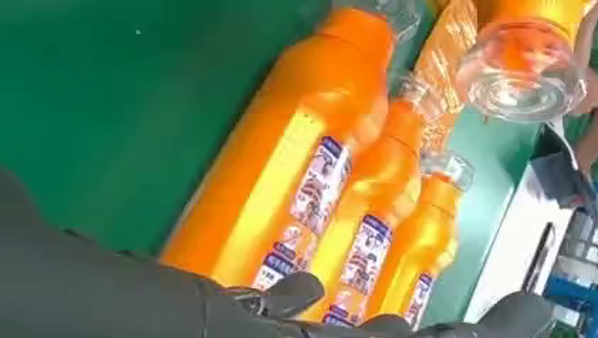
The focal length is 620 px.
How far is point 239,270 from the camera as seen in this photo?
32.6 centimetres

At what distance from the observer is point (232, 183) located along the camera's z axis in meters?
0.336

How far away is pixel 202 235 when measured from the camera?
12.89 inches

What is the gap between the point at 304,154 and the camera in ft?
1.138

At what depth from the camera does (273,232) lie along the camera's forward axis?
0.336 meters
